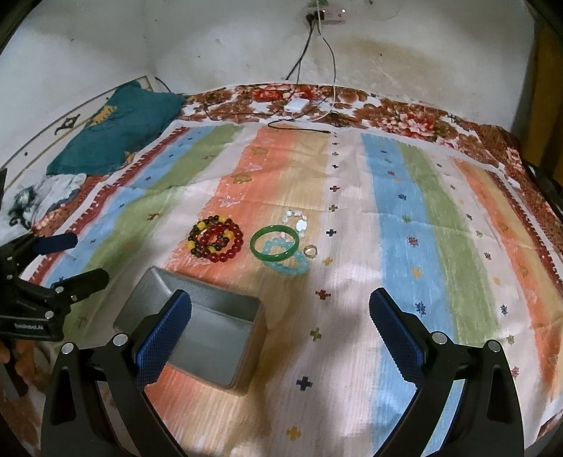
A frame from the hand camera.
What's the z-distance of the point at x=209, y=186 from the camera, in centimeters?
=> 43.9
What is the distance between the camera and the point at x=217, y=129, in centimeters?
=> 69.8
Tell me the distance from the viewpoint to the point at x=294, y=84. Use centimeters.
=> 88.6
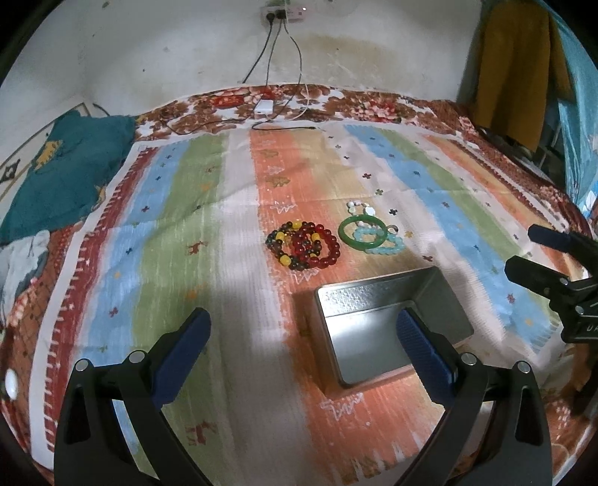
What's the z-distance of the point at x=274, y=157 from the camera, in centimeters?
=> 50.5
What is the distance between the camera and the point at x=403, y=265, in centimeters?
=> 30.8
Tell me the distance from the viewpoint to the point at x=123, y=130. Use centimeters.
=> 54.9
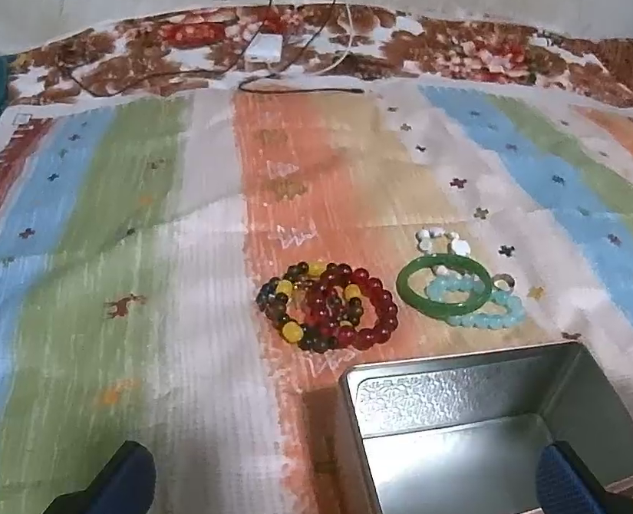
What's the z-distance of the point at x=621, y=386 from the camera, in centimeters?
=> 28.1
What is the distance between the camera and the point at x=333, y=27, in centimeters?
=> 94.0
Tell me the distance from the viewpoint to the point at x=245, y=312. Use centimeters.
=> 34.0
